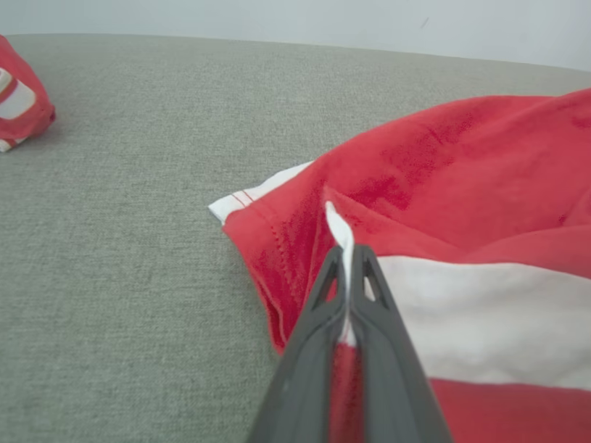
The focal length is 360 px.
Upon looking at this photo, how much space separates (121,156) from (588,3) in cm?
74.5

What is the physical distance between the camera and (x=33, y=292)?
156mm

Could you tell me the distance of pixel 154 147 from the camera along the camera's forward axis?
0.222 meters

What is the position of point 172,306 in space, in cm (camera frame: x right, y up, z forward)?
(-5.1, -3.6, 15.2)

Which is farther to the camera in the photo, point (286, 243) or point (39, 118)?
point (39, 118)

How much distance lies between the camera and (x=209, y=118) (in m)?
0.246

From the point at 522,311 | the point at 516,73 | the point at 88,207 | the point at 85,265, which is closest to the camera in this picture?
the point at 522,311

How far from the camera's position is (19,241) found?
17.3cm

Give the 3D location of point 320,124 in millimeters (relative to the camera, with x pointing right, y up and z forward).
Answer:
(17, 66, 244)

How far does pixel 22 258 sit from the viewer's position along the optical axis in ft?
0.550

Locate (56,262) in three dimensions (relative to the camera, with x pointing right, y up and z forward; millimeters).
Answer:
(-105, -18, 166)

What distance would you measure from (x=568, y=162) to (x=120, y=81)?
12.58 inches

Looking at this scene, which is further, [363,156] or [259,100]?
[259,100]

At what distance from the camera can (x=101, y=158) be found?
214mm

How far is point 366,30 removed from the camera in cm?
57.2

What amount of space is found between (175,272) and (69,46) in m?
0.315

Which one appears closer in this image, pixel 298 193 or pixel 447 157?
pixel 298 193

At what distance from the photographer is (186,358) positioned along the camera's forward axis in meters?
0.138

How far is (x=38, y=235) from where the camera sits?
0.176 metres

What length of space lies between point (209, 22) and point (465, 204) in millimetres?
538

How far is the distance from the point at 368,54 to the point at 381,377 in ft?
1.214

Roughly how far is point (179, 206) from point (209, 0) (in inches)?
19.19

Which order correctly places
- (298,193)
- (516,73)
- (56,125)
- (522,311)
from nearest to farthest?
(522,311) < (298,193) < (56,125) < (516,73)
